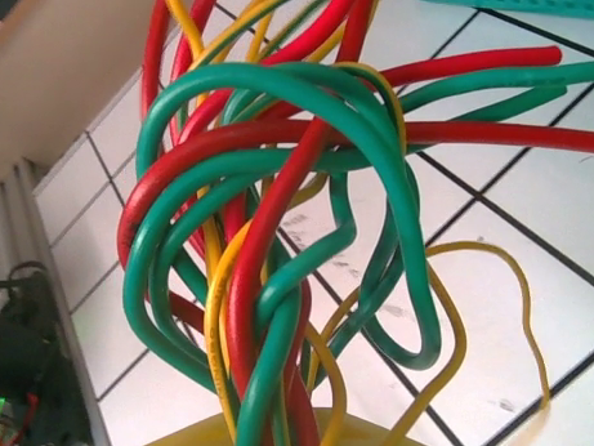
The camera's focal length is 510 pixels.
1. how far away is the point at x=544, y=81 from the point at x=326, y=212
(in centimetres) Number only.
26.5
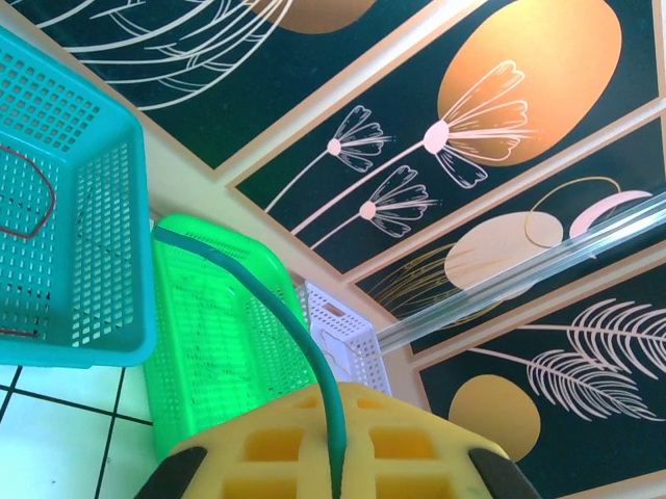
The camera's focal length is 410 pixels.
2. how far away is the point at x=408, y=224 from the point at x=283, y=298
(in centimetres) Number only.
27.8
